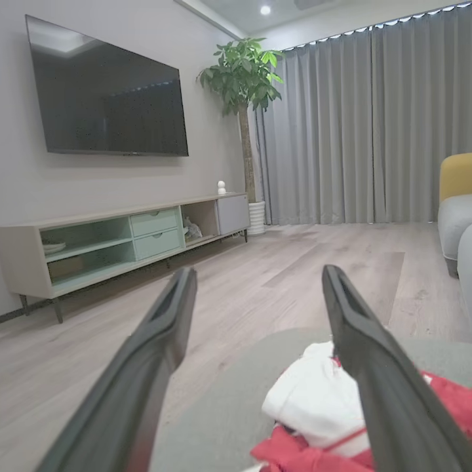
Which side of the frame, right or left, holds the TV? left
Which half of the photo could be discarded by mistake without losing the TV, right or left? right
